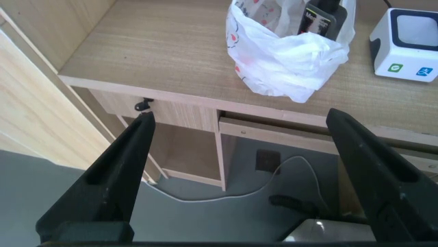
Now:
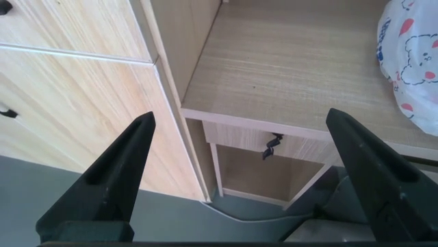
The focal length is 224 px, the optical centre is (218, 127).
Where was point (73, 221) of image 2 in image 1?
on the gripper
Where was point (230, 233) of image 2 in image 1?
[171, 212]
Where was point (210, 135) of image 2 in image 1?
[104, 104]
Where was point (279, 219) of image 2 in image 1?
[219, 199]
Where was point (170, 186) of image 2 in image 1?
hidden
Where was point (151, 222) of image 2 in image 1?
hidden
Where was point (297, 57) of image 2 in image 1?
[173, 33]
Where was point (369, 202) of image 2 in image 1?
on the gripper
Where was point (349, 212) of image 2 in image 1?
[286, 193]
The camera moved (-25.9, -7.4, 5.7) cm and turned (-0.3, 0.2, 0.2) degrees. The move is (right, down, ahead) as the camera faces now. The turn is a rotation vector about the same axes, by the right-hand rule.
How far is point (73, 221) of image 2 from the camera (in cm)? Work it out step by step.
In image 1: it moves with the camera, so can't triangulate
Estimated depth ≈ 6.6 cm
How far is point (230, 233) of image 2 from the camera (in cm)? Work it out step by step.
In image 1: (171, 212)
Lens distortion: small
With the camera's turn undone = (171, 212) rotated by (0.3, -0.2, -0.2) degrees = (171, 211)
Parallax in x = 171 − 230 = -59 px
Pixels from centre = 171 − 218 = -47 px
Depth = (focal length × move right − pixels from centre × move ahead) ÷ parallax = (224 × (-25.9) − (-47) × 5.7) ÷ (-59) = (-5801.6 − (-267.9)) ÷ (-59) = -5533.7 ÷ (-59) = 93.8 cm
